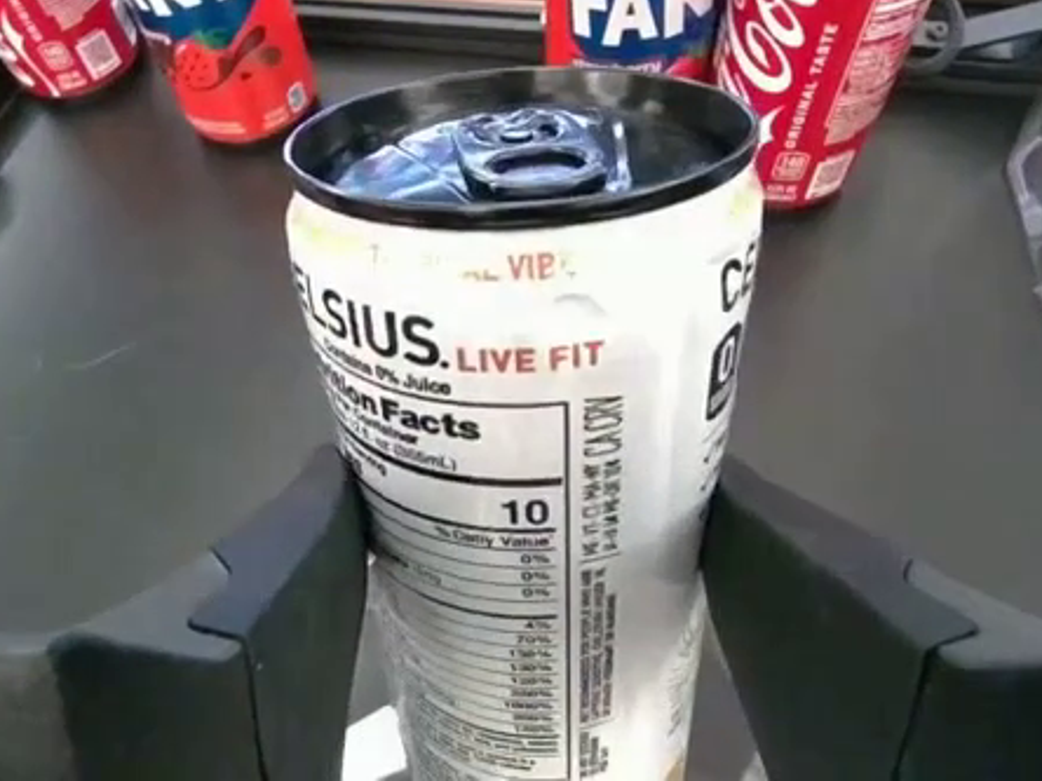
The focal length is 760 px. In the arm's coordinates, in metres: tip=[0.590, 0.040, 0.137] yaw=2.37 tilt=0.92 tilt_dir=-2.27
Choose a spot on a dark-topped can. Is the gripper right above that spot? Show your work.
Dark-topped can: at (522, 226)
Going straight down, the gripper lands at: (535, 499)
Offset right in the image ≈ 0.001 m
Offset up in the image ≈ 0.004 m
Image right, in the arm's axes = (cos(yaw), sin(yaw)) = (cos(2.37), sin(2.37)) = (-0.717, 0.697)
Image up, in the arm's axes = (-sin(yaw), cos(yaw)) = (-0.697, -0.717)
Move = offset right · image right + offset up · image up = 0.001 · (-0.717, 0.697) + 0.004 · (-0.697, -0.717) = (-0.004, -0.002) m
Goal = tip + move = (0.590, 0.040) + (-0.004, -0.002) = (0.586, 0.038) m
Length of the move = √((-0.004)² + (-0.002)²) = 0.004 m
Lined up (within 0.02 m)? 0.004 < 0.02, so yes
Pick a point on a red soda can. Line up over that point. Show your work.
Red soda can: at (59, 19)
Going straight down, the gripper lands at: (535, 499)
Offset right in the image ≈ -0.178 m
Offset up in the image ≈ 0.233 m
Image right, in the arm's axes = (cos(yaw), sin(yaw)) = (cos(2.37), sin(2.37)) = (-0.717, 0.697)
Image up, in the arm's axes = (-sin(yaw), cos(yaw)) = (-0.697, -0.717)
Move = offset right · image right + offset up · image up = -0.178 · (-0.717, 0.697) + 0.233 · (-0.697, -0.717) = (-0.035, -0.291) m
Goal = tip + move = (0.590, 0.040) + (-0.035, -0.291) = (0.555, -0.251) m
Length of the move = √((-0.035)² + (-0.291)²) = 0.293 m
Already lined up (within 0.02 m)? 0.293 ≥ 0.02, so no
